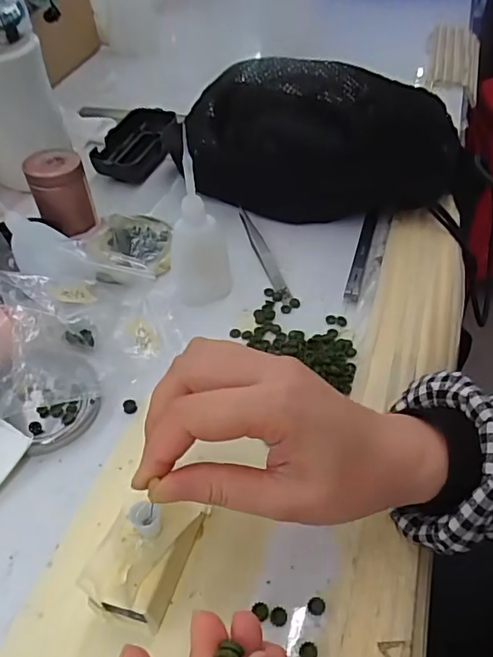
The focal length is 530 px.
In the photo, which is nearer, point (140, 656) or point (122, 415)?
point (140, 656)

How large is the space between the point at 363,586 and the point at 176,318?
0.23m

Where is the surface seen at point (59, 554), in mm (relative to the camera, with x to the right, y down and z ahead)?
(-102, 124, 284)

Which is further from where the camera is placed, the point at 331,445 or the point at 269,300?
the point at 269,300

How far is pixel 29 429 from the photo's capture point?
0.34m

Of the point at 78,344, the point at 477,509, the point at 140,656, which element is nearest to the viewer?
the point at 140,656

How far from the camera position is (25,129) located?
0.52 meters

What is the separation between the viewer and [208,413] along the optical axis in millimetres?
215

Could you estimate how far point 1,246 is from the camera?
1.424 ft

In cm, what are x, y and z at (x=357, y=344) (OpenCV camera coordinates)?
(8.1, 1.3, 38.4)

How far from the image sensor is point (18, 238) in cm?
43.6

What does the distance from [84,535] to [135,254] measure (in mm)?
233

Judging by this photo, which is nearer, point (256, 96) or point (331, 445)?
point (331, 445)

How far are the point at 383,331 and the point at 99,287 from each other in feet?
0.71

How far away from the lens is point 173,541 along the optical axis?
0.25 m

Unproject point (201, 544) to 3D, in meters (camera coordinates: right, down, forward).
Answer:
(-0.025, 0.121, 0.288)

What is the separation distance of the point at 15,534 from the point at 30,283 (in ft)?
0.54

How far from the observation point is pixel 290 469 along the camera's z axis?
8.80 inches

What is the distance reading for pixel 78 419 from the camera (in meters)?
0.35

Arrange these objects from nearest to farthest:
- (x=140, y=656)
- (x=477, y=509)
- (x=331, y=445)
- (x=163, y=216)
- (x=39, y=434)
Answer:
(x=140, y=656), (x=331, y=445), (x=477, y=509), (x=39, y=434), (x=163, y=216)

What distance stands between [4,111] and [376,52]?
0.76 metres

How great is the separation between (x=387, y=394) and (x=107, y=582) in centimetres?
20.4

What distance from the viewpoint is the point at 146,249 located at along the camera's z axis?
0.45 meters
